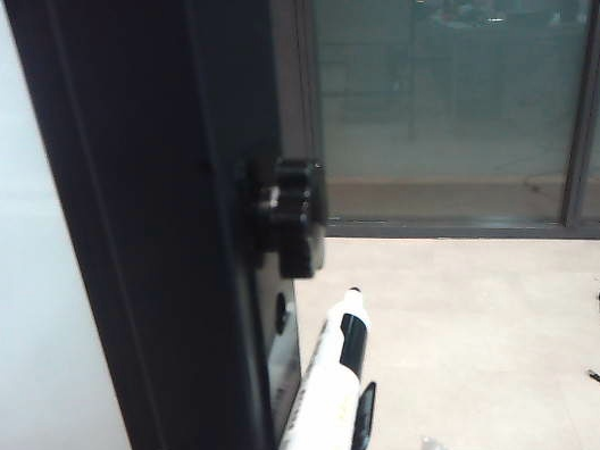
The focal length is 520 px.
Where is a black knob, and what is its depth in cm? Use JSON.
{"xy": [292, 205], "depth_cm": 9.2}
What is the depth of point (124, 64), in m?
0.072
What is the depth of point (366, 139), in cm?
207.1
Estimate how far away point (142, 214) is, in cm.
8.3
